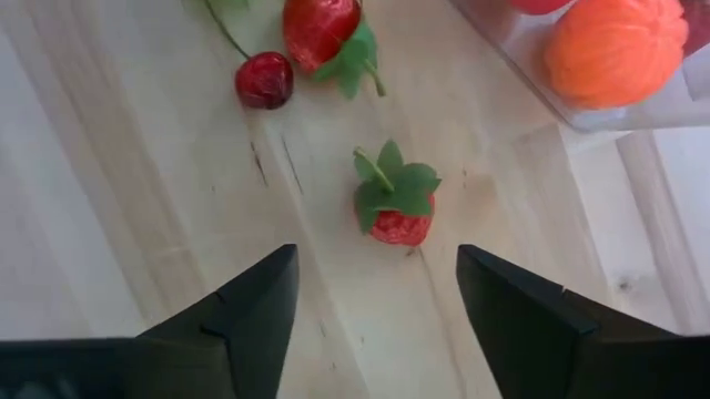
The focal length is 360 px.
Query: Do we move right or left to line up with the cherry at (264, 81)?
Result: left
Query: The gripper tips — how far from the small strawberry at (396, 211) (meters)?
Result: 0.026 m
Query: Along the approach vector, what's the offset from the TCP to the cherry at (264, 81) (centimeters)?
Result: 4.1 cm
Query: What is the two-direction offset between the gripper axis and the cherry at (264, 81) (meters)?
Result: 0.043 m to the left and 0.049 m up
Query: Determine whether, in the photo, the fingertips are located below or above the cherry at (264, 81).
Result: below
